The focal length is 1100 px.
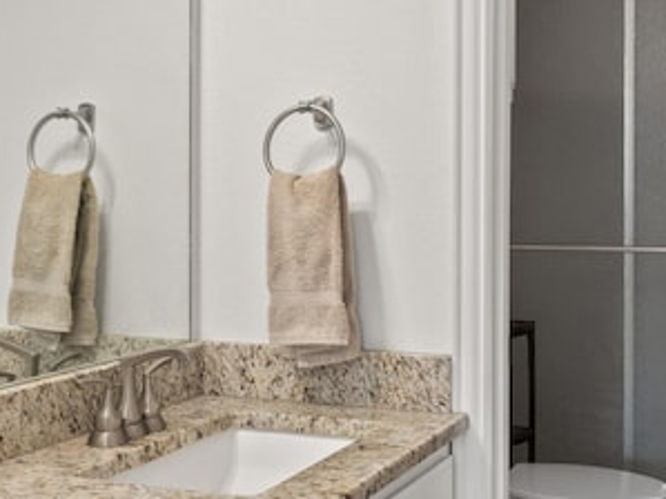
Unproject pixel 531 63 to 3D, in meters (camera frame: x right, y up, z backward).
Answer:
(0.66, 0.62, -3.62)

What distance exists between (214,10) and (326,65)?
26 cm

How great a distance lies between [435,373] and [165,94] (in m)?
0.72

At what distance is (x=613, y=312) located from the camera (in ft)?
11.7

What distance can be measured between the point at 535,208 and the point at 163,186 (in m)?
1.87

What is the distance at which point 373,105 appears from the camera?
201 cm

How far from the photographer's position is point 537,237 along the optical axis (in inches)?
143

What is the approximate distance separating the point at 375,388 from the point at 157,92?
679mm

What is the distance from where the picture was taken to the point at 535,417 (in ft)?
12.0

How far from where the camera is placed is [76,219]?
1.89m

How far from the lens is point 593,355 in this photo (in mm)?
3589

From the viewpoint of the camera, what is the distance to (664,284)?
348 cm

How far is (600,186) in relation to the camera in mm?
3549

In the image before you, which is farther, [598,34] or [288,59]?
[598,34]

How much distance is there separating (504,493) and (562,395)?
167cm

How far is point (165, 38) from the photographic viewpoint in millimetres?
2055

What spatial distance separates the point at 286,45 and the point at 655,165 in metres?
1.80

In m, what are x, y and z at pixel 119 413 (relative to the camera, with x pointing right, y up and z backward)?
(-0.34, -0.26, -1.77)

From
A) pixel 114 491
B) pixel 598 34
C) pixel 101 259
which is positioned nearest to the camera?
pixel 114 491

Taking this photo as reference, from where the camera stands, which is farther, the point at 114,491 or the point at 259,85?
the point at 259,85

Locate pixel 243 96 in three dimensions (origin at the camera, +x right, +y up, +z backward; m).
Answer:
(-0.17, 0.29, -2.11)

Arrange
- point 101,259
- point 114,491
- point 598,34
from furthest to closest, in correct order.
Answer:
1. point 598,34
2. point 101,259
3. point 114,491
